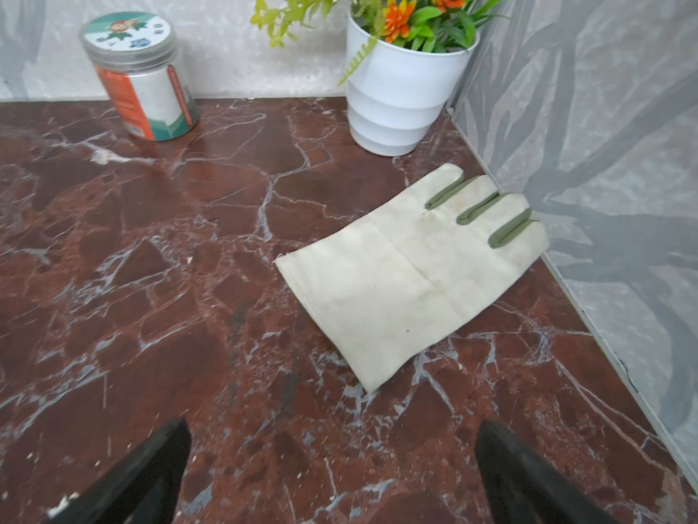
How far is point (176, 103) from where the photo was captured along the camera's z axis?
1.006ft

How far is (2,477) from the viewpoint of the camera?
0.518ft

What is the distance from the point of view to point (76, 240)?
9.57 inches

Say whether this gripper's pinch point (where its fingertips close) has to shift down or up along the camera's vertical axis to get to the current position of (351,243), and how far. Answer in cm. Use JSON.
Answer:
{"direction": "up", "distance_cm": 6.7}

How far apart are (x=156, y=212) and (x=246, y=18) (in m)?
0.261

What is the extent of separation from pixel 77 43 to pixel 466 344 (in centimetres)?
53.0

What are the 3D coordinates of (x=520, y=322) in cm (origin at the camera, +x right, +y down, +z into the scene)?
(15.1, 5.0, 27.2)

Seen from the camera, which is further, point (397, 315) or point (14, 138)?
point (14, 138)

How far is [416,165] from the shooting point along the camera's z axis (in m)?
0.367

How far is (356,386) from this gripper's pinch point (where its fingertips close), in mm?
132

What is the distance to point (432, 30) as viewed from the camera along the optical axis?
0.854 feet

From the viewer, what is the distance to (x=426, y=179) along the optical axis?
33.7 centimetres

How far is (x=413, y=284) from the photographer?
262 millimetres

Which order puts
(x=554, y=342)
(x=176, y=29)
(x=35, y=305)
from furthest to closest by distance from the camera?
(x=176, y=29), (x=554, y=342), (x=35, y=305)

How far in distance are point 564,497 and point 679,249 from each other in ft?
1.031

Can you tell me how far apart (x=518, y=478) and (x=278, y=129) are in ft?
1.234

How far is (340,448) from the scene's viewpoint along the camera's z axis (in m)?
0.197

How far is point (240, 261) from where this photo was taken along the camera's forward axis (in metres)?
0.259

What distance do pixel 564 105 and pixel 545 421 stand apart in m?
0.310

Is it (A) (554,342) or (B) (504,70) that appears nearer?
(A) (554,342)

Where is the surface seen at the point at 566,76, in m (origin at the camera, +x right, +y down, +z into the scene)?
(0.235, -0.189, 0.341)

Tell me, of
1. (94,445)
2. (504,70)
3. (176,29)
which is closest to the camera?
(94,445)

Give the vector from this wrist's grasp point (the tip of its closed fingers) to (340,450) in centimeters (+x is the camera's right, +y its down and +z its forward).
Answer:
(0.2, 6.7, 10.3)

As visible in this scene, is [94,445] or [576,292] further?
[576,292]

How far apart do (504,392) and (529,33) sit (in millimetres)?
390

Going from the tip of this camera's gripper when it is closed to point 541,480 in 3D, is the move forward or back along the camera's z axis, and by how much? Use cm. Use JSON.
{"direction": "back", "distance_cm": 2.4}

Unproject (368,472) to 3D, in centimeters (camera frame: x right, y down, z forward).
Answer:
(1.2, 12.9, 19.2)
